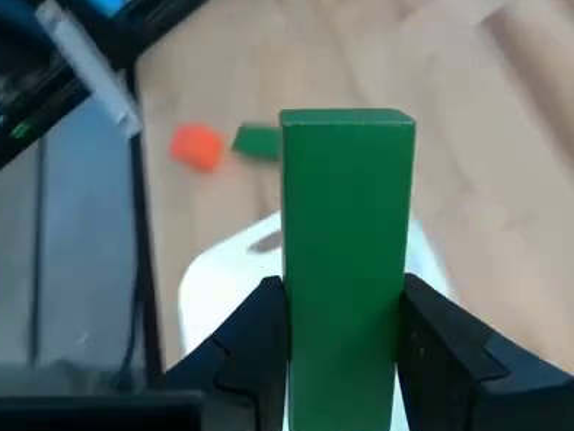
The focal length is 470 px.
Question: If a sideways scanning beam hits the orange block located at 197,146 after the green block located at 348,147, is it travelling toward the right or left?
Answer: Left.

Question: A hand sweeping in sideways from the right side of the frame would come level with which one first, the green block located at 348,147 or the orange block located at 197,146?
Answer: The green block.

